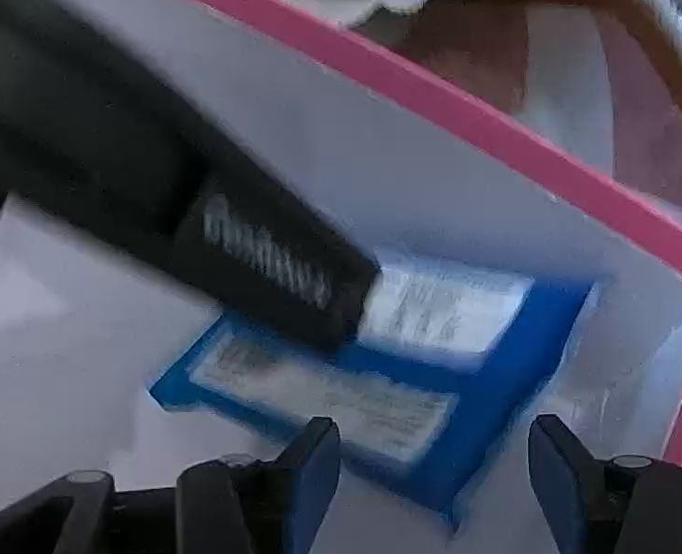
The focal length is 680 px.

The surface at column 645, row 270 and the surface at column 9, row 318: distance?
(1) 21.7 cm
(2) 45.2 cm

1

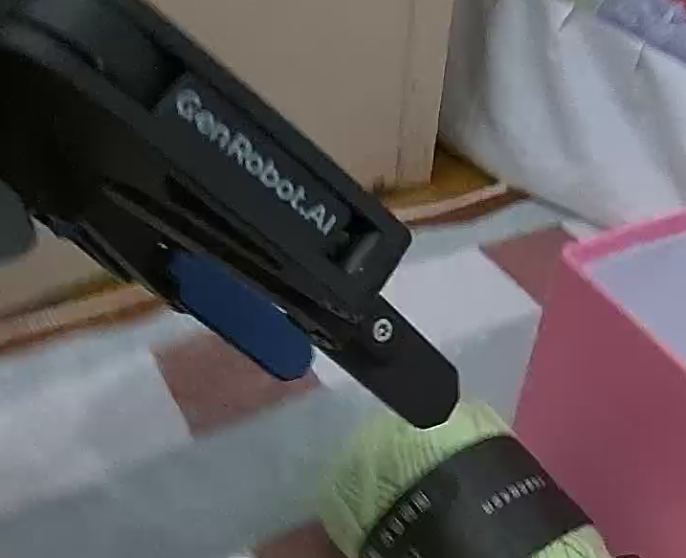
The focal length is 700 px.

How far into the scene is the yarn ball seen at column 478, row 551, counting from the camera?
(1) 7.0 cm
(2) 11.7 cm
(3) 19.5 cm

3

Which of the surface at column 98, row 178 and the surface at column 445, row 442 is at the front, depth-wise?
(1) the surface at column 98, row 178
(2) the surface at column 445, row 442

1

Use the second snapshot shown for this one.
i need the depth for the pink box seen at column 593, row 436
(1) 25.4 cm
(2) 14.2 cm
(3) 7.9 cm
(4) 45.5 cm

1

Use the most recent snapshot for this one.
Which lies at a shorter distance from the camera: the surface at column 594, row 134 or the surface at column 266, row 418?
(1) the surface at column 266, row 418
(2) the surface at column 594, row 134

1

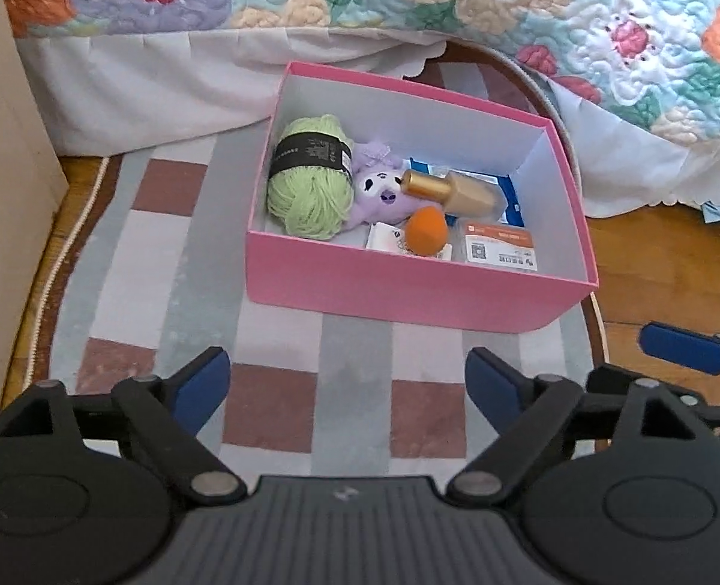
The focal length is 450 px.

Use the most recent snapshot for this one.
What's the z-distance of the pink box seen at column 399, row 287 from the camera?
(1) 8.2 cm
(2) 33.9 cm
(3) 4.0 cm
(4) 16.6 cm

2

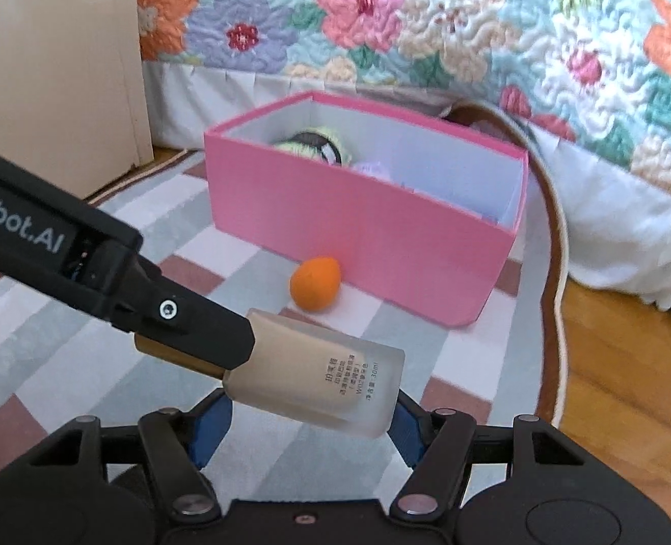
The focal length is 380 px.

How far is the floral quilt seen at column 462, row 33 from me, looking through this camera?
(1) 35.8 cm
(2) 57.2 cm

1

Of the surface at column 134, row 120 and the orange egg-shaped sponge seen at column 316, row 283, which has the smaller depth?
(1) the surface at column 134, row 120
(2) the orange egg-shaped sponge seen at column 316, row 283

2

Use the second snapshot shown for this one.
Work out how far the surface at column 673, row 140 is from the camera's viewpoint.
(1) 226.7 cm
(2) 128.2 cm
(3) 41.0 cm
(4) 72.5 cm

3

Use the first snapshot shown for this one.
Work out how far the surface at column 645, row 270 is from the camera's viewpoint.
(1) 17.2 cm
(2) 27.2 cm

1

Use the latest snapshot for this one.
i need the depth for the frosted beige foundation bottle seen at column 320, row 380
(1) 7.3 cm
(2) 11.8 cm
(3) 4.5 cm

2

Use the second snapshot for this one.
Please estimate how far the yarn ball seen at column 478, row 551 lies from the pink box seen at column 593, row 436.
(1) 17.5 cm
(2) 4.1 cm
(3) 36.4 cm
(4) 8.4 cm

4

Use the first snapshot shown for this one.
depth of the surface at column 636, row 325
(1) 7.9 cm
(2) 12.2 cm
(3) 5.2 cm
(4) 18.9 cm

4

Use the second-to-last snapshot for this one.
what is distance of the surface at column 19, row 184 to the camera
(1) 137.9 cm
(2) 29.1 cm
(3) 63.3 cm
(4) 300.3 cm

2

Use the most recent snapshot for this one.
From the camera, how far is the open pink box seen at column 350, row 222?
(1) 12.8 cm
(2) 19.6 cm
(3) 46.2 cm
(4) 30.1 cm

4

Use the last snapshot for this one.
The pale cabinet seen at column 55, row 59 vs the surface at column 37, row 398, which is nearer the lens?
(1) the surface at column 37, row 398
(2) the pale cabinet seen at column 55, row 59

1

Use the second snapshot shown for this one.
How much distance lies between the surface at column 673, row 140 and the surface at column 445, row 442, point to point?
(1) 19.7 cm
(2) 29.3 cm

2

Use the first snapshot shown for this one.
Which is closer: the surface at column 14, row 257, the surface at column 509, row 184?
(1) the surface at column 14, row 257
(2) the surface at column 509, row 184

2

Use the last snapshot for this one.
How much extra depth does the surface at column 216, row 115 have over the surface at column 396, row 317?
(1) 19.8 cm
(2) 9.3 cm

1

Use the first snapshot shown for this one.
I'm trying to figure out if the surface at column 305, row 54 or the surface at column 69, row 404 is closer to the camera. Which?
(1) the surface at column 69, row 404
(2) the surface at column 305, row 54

2

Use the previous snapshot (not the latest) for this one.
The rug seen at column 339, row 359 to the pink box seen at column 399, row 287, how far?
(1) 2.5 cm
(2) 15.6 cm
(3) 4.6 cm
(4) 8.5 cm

4

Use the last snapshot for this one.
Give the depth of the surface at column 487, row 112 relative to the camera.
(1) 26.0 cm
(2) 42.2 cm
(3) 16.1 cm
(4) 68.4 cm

2

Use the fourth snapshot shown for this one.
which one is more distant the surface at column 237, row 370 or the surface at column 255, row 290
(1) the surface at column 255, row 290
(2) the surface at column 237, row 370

1

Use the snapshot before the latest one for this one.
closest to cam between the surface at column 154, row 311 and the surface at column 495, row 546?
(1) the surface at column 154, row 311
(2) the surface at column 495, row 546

2

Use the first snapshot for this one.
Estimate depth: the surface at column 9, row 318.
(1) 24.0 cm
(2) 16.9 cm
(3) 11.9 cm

1

